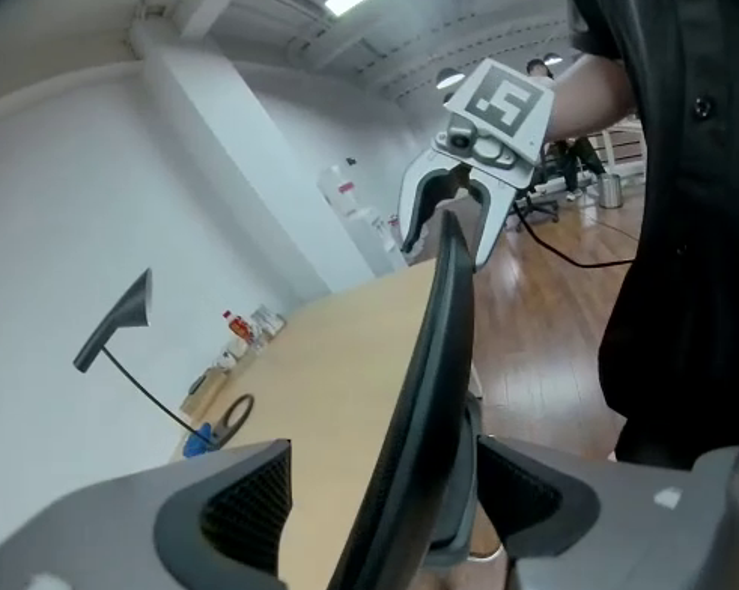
- What's the distance to pixel (565,328) from the camera position?
- 1.0 meters.
- What's the distance to pixel (276,212) from the camera position?
- 1.2 meters.
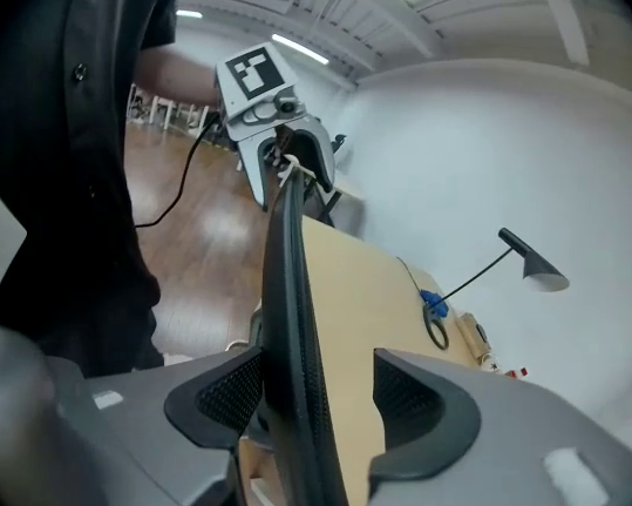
- What's the distance to pixel (452,310) from the camera position?
- 0.9 meters.
- What's the distance to pixel (199,161) from the camera position?
- 2.1 meters.
